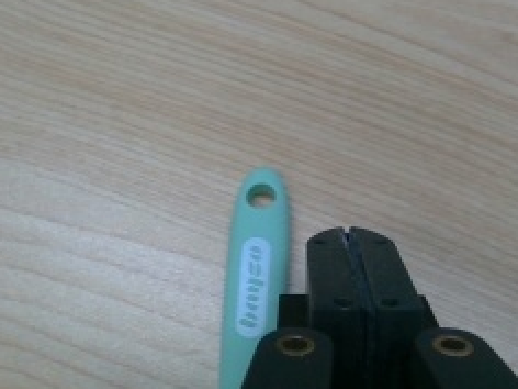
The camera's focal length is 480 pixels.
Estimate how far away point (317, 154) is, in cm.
13.5
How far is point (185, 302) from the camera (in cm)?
12.1
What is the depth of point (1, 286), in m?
0.123
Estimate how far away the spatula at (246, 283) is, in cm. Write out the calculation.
Physical size ≈ 1.5 cm
Endpoints: (224, 281), (285, 287)
Size in pixels = √((285 − 224)² + (287 − 281)²) = 61 px
Distance = focal length × physical size ÷ size in pixels = 480 × 1.5 ÷ 61 = 11.8 cm
